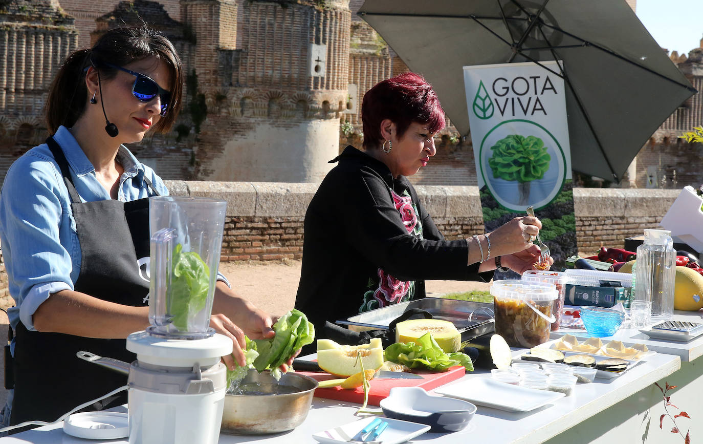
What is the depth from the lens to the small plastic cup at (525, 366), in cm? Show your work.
Opposite edges: (510, 366), (539, 366)
Real size parallel to the image plane ≈ 8.2 cm
Size in pixels = 539 - 510 = 29 px
Focal length ≈ 710 px
Depth = focal length × real size / size in pixels = 710 × 8.2 / 29 = 200.8 cm
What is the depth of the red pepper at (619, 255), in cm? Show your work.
Opposite edges: (598, 253), (636, 257)
Real size parallel to the image plane ≈ 20.5 cm
Size in pixels = √((636 - 598)² + (257 - 253)²) = 38 px
Depth = focal length × real size / size in pixels = 710 × 20.5 / 38 = 383.0 cm
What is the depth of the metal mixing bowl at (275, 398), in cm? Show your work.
Opposite edges: (224, 402), (312, 402)
Real size parallel to the image plane ≈ 18.5 cm
Size in pixels = 312 - 224 = 88 px
Depth = focal length × real size / size in pixels = 710 × 18.5 / 88 = 149.3 cm
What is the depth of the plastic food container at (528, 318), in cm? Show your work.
Opposite edges: (523, 280), (523, 348)
Real size parallel to the image plane ≈ 22.1 cm
Size in pixels = 348 - 280 = 68 px
Depth = focal length × real size / size in pixels = 710 × 22.1 / 68 = 230.8 cm
